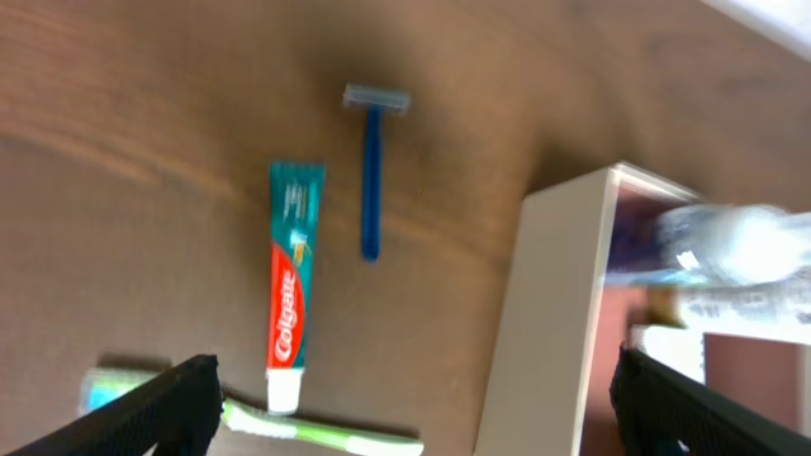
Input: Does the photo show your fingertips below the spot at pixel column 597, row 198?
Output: Yes.
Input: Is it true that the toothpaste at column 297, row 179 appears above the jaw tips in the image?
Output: Yes.
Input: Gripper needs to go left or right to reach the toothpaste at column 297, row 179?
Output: Left.
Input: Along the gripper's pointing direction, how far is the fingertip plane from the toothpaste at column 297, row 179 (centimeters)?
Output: About 17.1 centimeters.
